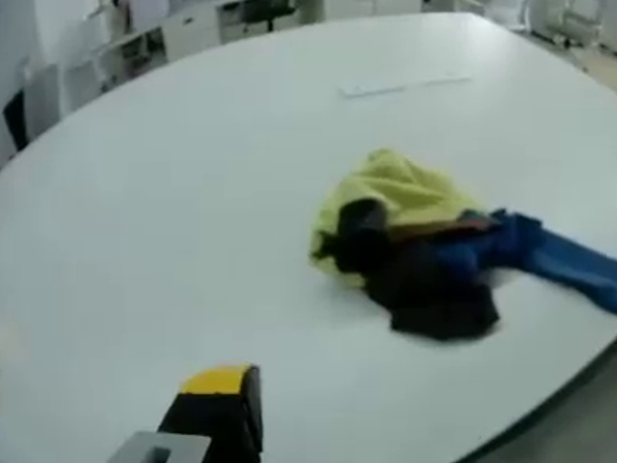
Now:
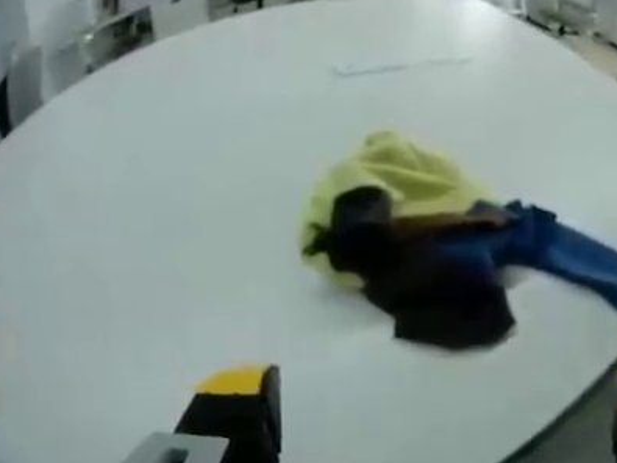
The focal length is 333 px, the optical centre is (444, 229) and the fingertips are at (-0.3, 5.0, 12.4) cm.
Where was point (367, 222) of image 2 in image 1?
[364, 229]
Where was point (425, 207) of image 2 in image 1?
[419, 216]
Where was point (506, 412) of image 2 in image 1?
[491, 398]
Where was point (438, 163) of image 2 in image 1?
[431, 177]
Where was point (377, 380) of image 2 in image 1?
[373, 368]
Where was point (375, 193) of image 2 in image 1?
[372, 204]
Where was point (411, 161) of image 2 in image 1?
[407, 176]
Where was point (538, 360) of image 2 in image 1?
[521, 353]
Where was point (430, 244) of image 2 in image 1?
[421, 249]
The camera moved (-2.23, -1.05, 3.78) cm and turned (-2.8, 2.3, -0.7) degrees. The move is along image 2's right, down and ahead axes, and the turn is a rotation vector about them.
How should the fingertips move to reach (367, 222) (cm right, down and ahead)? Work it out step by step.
Same point in image 1: (364, 229)
Lens distortion: small
Without the rotation = (364, 229) rotated by (2.8, -2.3, 0.7) degrees = (350, 212)
Parallax in x = 350 - 367 = -17 px
Pixels from centre = 350 - 444 = -94 px
Depth = (focal length × move right - pixels from centre × move ahead) / parallax = (333 × (-2.23) - (-94) × 3.78) / (-17) = (-742.59 - (-355.32)) / (-17) = -387.27 / (-17) = 22.8 cm
Right of the camera ≈ -5.4 cm
Down from the camera ≈ -0.4 cm
Offset = (right, down, depth) - fingertips = (-5.4, -0.4, 22.8) - (-0.3, 5.0, 12.4) = (-5.1, -5.4, 10.4) cm
Between the fingers? no
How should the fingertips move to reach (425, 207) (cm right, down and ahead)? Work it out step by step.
Same point in image 1: (419, 216)
Lens distortion: small
Without the rotation = (419, 216) rotated by (2.8, -2.3, 0.7) degrees = (406, 199)
Parallax in x = 406 - 425 = -19 px
Pixels from centre = 406 - 444 = -38 px
Depth = (focal length × move right - pixels from centre × move ahead) / parallax = (333 × (-2.23) - (-38) × 3.78) / (-19) = (-742.59 - (-143.64)) / (-19) = -598.95 / (-19) = 31.5 cm
Right of the camera = (x - centre x) × depth / focal length = (425 - 444) × 31.5 / 333 = -1.8 cm
Down from the camera = (y - centre y) × depth / focal length = (207 - 229) × 31.5 / 333 = -2.1 cm
Offset = (right, down, depth) - fingertips = (-1.8, -2.1, 31.5) - (-0.3, 5.0, 12.4) = (-1.5, -7.1, 19.1) cm
Between the fingers? no
